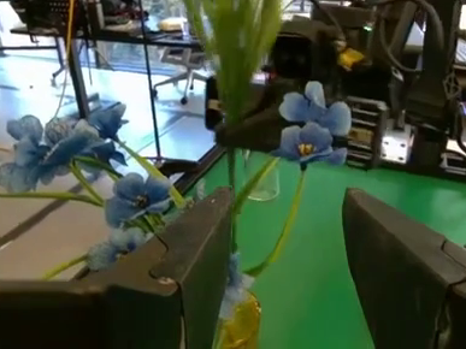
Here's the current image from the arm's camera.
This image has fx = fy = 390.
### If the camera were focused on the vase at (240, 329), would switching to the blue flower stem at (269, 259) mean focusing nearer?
No.

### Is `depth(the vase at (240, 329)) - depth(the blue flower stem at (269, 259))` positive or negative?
Negative.

